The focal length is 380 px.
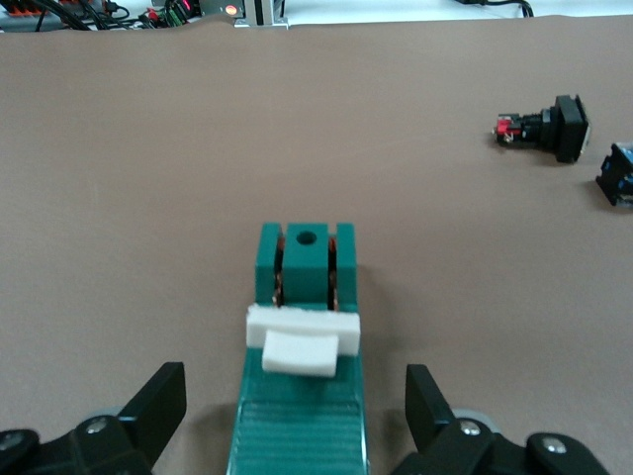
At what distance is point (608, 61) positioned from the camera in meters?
0.45

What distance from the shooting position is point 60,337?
186 millimetres

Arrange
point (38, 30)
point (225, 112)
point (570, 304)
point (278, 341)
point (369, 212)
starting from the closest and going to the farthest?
point (278, 341) → point (570, 304) → point (369, 212) → point (225, 112) → point (38, 30)

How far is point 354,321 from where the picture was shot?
0.428 ft

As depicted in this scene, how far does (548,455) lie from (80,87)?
0.51 m

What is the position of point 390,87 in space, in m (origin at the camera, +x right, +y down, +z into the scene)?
(0.075, -0.164, 0.406)

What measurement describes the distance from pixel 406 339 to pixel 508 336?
0.161ft

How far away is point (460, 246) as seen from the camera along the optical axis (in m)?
0.23

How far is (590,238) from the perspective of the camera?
9.13 inches

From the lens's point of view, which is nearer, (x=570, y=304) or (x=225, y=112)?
(x=570, y=304)

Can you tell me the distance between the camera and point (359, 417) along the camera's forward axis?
0.12m

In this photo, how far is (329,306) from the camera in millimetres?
160

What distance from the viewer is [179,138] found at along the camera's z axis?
1.089 feet

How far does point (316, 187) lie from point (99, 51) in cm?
42.9

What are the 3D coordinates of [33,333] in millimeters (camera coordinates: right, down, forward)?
(-142, 46, 188)

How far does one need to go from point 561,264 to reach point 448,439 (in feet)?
0.53

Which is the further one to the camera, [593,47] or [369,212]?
[593,47]

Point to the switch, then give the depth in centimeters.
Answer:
[302, 416], 12.5 centimeters
